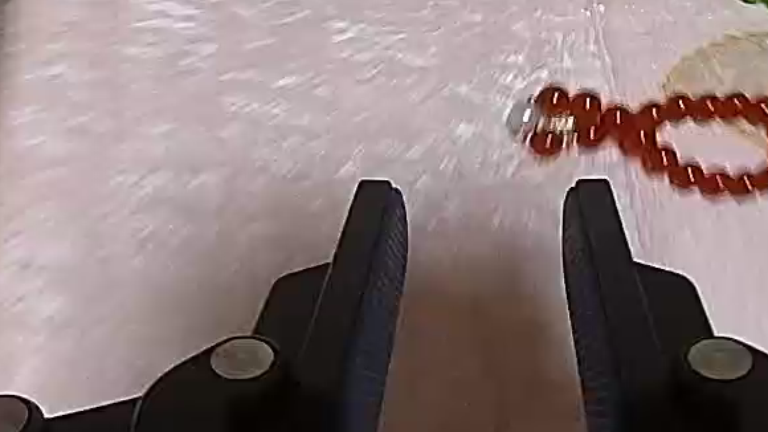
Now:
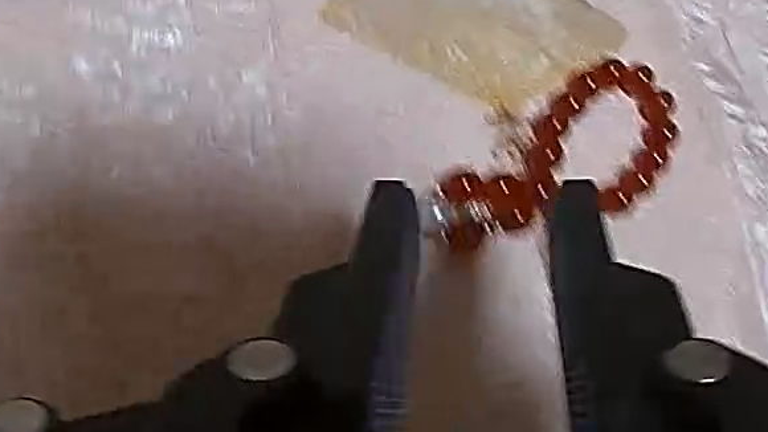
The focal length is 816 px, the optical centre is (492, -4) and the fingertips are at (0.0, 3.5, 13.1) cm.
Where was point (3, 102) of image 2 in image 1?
[392, 162]
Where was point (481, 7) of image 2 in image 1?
out of view
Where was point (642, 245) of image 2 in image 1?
out of view
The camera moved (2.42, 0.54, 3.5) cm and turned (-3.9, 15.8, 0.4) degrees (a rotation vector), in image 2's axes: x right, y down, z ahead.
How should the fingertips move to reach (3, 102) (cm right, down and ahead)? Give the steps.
In image 1: (392, 162)
Lens distortion: too large to triangulate
Depth by eye ≈ 14.1 cm
Right of the camera ≈ -9.8 cm
Down from the camera ≈ 2.1 cm
From the fingertips = (right, down, depth) − fingertips = (-9.8, 2.1, 14.1) − (0.0, 3.5, 13.1) = (-9.8, -1.4, 1.0) cm
Between the fingers? no
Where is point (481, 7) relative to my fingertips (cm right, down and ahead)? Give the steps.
In image 1: out of view, so can't triangulate
Depth by eye ≈ 19.6 cm
Right of the camera = (x − centre x) × depth / focal length = (481 − 492) × 19.6 / 816 = -0.3 cm
Down from the camera = (y − centre y) × depth / focal length = (7 − (-4)) × 19.6 / 816 = 0.3 cm
From the fingertips = (right, down, depth) − fingertips = (-0.3, 0.3, 19.6) − (0.0, 3.5, 13.1) = (-0.3, -3.2, 6.5) cm
Between the fingers? no
